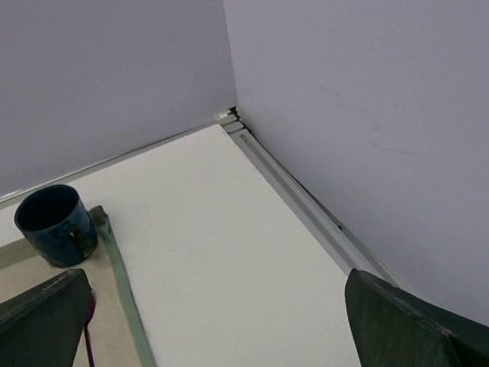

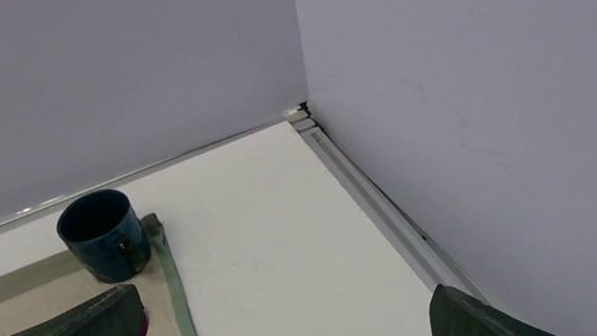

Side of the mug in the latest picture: left.
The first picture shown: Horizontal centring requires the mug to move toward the right.
